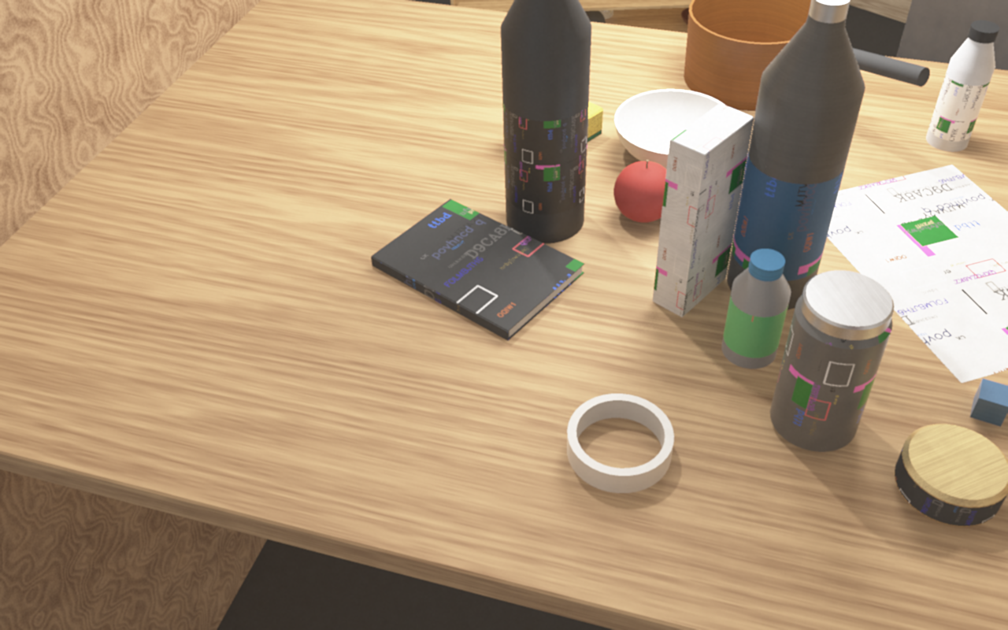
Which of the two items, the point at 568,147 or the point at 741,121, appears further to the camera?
the point at 568,147

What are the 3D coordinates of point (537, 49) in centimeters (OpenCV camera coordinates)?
(3.1, -24.7, 90.6)

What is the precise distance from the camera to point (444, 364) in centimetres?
93.6

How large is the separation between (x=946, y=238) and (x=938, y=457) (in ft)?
1.144

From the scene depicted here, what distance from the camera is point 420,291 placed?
1011mm

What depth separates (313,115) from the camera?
1.268m

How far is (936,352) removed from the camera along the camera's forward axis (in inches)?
36.65

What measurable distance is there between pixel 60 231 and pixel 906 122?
102.5 centimetres

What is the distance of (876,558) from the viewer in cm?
76.9

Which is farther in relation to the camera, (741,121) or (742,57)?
(742,57)

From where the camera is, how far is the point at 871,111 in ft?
4.075

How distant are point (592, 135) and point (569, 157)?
8.85 inches

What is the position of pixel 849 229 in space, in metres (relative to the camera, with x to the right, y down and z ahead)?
(0.379, -0.094, 1.069)

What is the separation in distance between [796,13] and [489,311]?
0.654m

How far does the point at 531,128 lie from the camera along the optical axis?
967 mm

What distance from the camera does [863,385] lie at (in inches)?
31.05

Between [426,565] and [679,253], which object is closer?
[426,565]

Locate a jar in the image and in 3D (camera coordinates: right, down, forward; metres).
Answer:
[831,359], at (0.257, 0.035, 0.766)
